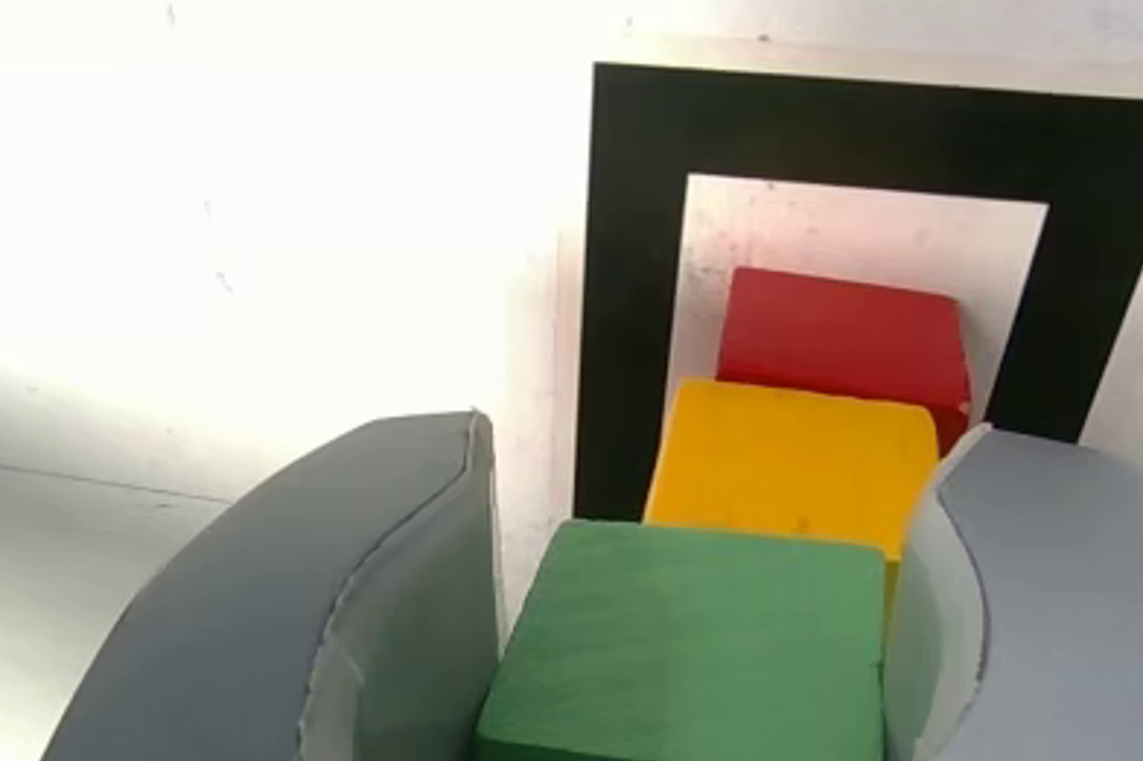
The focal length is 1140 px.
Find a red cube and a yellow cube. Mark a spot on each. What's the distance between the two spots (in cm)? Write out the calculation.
Red cube: at (800, 330), depth ≈ 19.4 cm
Yellow cube: at (774, 462), depth ≈ 16.5 cm
Difference across the image ≈ 2.7 cm
Depth difference = 19.4 − 16.5 = 2.9 cm
Straight-line distance = √(difference across the image² + depth difference²) = √(2.7² + 2.9²) = 4.0 cm
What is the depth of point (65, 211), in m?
0.242
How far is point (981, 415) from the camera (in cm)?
21.9
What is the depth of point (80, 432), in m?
0.280
